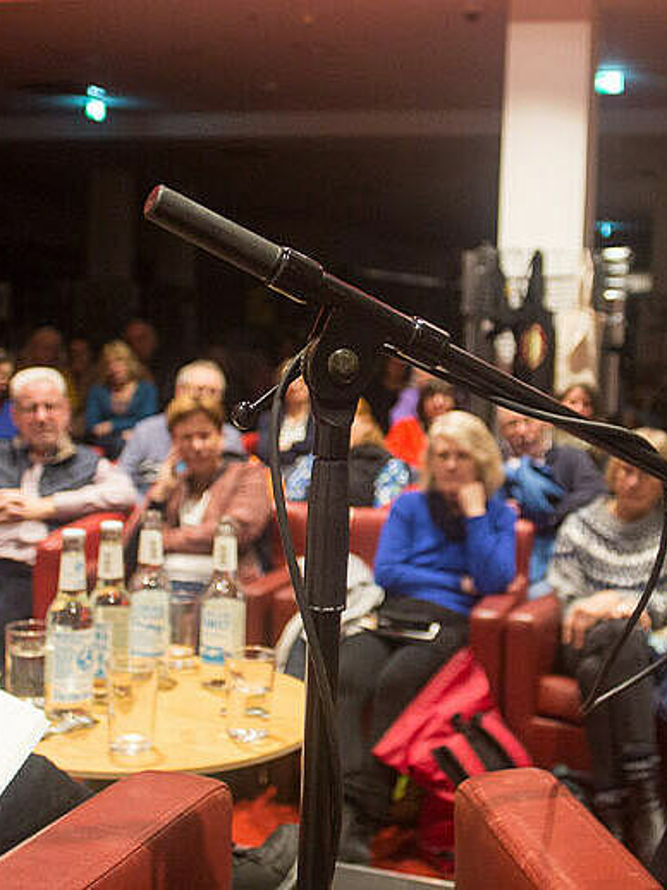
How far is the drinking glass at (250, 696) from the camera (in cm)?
263.7
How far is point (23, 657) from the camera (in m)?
2.561
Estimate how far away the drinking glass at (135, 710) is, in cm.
254.5
